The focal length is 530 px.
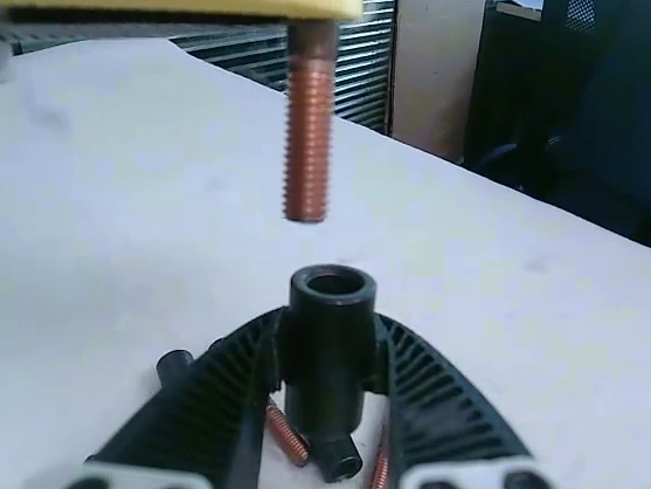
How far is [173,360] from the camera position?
0.256 meters

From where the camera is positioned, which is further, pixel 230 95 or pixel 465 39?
pixel 465 39

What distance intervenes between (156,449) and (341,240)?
11.81 inches

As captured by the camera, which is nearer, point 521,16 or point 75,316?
point 75,316

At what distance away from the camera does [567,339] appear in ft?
1.029

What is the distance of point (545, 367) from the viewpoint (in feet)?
0.955

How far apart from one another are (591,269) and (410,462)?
1.167 feet

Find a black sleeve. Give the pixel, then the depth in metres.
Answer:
(332, 323), 0.117 metres

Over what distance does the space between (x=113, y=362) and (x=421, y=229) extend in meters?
0.233

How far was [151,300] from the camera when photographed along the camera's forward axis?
12.17 inches

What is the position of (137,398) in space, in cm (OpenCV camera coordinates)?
(-8.9, 7.3, 25.5)

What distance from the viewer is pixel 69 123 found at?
511mm

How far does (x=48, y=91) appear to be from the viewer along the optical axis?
0.571 metres

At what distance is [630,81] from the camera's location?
1.551 ft

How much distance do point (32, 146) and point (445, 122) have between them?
4.746 ft

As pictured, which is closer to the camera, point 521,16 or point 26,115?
point 26,115

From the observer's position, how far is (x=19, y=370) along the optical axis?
265 mm

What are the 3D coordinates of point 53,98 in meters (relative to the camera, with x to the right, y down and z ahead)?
(-0.281, -0.151, 0.557)
